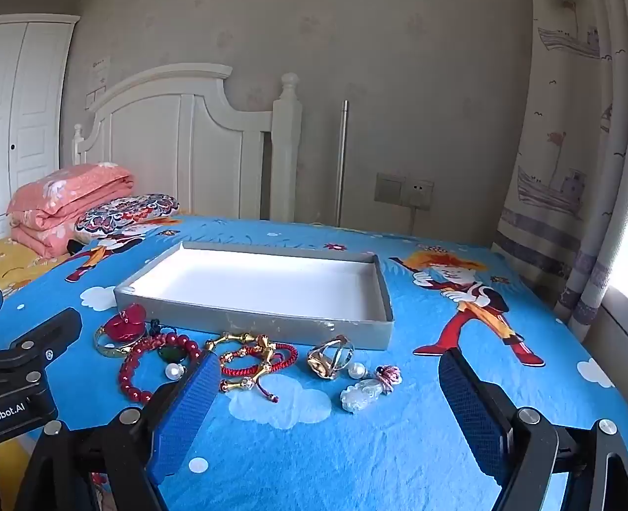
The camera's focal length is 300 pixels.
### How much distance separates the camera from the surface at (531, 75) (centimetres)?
49.9 cm

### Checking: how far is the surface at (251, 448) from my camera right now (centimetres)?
16.7 cm

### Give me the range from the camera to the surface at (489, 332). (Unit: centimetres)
30.3 cm

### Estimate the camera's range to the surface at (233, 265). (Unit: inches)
16.8 in

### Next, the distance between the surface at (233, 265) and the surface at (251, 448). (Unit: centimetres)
29.2 cm

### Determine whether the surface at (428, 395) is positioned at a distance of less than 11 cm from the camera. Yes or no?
No

